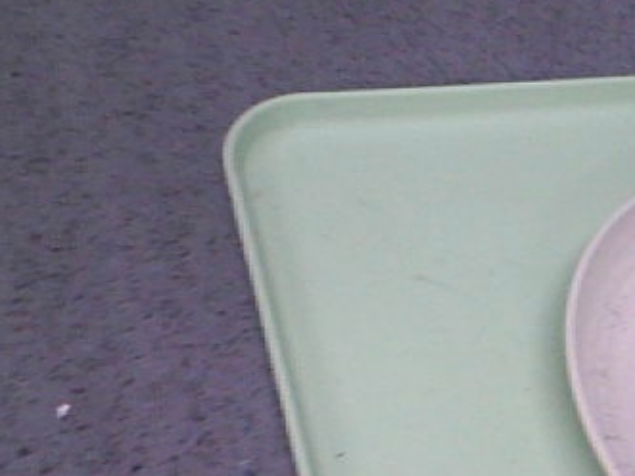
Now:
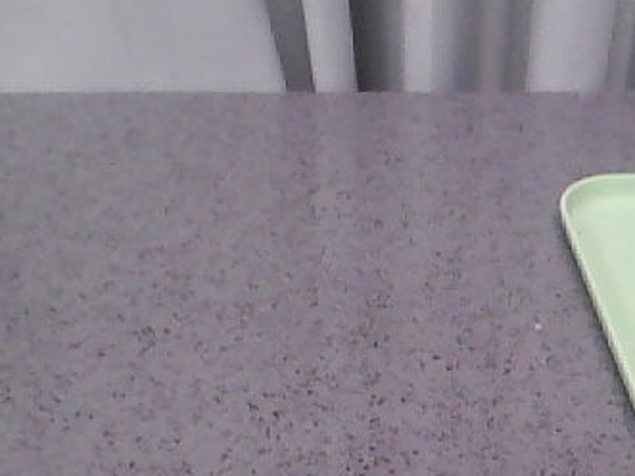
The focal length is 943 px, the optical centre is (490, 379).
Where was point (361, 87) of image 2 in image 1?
out of view
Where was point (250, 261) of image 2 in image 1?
out of view
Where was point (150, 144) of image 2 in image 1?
out of view
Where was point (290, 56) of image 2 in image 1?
out of view
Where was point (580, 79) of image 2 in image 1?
out of view
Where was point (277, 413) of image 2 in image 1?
out of view
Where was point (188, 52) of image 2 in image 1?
out of view
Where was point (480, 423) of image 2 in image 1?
out of view
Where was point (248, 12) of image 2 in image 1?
out of view
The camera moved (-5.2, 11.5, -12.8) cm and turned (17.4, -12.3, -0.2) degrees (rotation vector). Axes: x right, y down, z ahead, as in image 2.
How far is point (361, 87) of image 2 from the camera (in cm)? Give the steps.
Match in image 1: out of view, so can't triangulate
Depth by eye ≈ 61.4 cm
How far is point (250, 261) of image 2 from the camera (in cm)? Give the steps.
Match in image 1: out of view, so can't triangulate
Depth by eye ≈ 45.4 cm
